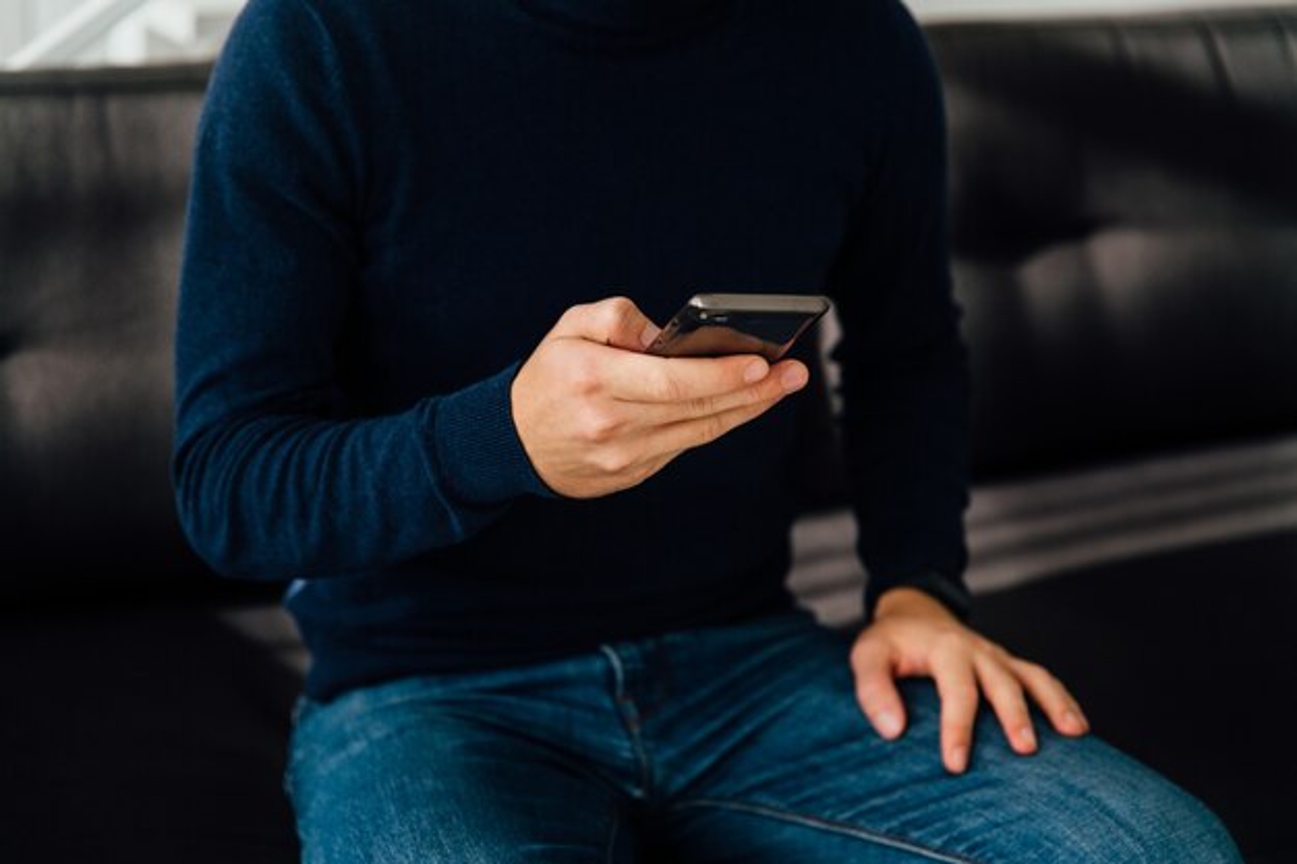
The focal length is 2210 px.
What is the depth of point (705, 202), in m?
1.387
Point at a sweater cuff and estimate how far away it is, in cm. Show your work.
Position in the image: (481, 444)
Edge pixels: (465, 388), (502, 502)
Size in the image = √((502 - 465)² + (502 - 388)²) = 120 px
Physical size ≈ 6.4 cm
Distance = focal length · physical size / size in the image = 2210 · 6.4 / 120 = 117.9 cm
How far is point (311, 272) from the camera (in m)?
1.279
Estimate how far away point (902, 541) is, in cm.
152.9
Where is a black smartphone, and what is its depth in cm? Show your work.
Position in the image: (738, 324)
Edge pixels: (647, 349), (829, 307)
Size in the image = √((829 - 647)² + (349 - 307)²) = 187 px
Physical size ≈ 9.2 cm
Distance = focal length · physical size / size in the image = 2210 · 9.2 / 187 = 108.7 cm
